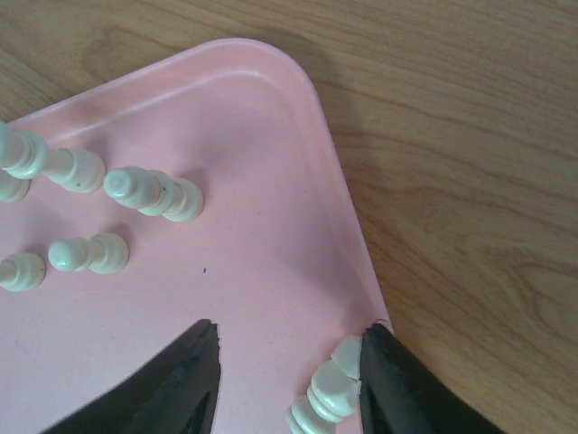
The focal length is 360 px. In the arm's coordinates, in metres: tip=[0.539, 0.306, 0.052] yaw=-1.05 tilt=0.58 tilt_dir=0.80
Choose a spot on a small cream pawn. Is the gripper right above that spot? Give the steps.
Small cream pawn: at (23, 270)
Going straight down, the gripper lands at: (309, 320)
Gap right in the picture: about -0.113 m
Gap up in the picture: about 0.015 m
Picture right, in the arm's axes = (cos(yaw), sin(yaw)) = (cos(-1.05), sin(-1.05)) = (0.498, -0.867)
Picture up, in the arm's axes = (-sin(yaw), cos(yaw)) = (0.867, 0.498)
Move = gap right * picture right + gap up * picture up = -0.113 * (0.498, -0.867) + 0.015 * (0.867, 0.498) = (-0.043, 0.105) m
Goal = tip + move = (0.539, 0.306) + (-0.043, 0.105) = (0.496, 0.411) m
Length of the move = sqrt((-0.043)^2 + 0.105^2) = 0.113 m
Lined up (within 0.02 m)? 0.113 >= 0.02, so no
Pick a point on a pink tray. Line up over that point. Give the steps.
Pink tray: at (223, 115)
Going straight down, the gripper lands at: (309, 320)
Gap right in the picture: about -0.034 m
Gap up in the picture: about 0.077 m
Picture right, in the arm's axes = (cos(yaw), sin(yaw)) = (cos(-1.05), sin(-1.05)) = (0.498, -0.867)
Picture up, in the arm's axes = (-sin(yaw), cos(yaw)) = (0.867, 0.498)
Move = gap right * picture right + gap up * picture up = -0.034 * (0.498, -0.867) + 0.077 * (0.867, 0.498) = (0.050, 0.068) m
Goal = tip + move = (0.539, 0.306) + (0.050, 0.068) = (0.589, 0.374) m
Length of the move = sqrt(0.050^2 + 0.068^2) = 0.084 m
Lined up to begin with (within 0.02 m)? 0.084 >= 0.02, so no
